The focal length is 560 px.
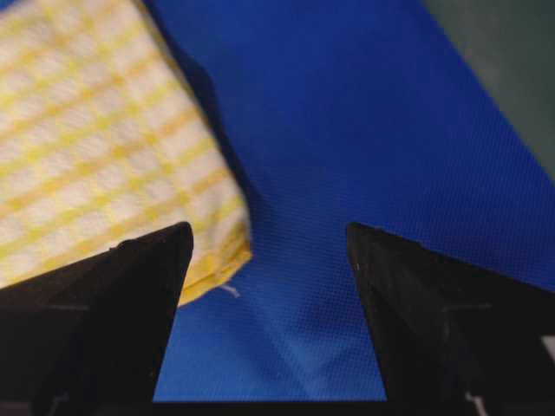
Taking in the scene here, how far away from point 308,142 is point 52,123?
10.0 cm

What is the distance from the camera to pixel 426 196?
22.0 cm

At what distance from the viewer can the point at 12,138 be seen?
0.708 ft

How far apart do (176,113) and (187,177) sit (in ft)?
0.087

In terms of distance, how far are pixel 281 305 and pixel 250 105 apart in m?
0.082

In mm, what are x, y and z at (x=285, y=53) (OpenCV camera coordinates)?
(5, -68, 236)

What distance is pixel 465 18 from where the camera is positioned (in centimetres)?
23.3

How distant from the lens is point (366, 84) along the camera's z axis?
0.232m

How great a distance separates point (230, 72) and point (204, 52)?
0.014 m

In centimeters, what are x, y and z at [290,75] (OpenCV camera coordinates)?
(0.7, -5.8, 23.4)

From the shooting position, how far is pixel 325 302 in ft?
0.690

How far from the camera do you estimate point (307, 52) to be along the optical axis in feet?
0.774

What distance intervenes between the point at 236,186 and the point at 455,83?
0.322 feet

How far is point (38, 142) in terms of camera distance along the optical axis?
0.705 ft

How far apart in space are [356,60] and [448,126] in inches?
1.84

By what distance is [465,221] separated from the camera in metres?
0.217

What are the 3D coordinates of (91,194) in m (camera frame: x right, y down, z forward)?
(-0.068, -0.008, 0.210)

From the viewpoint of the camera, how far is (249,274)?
21.3 cm
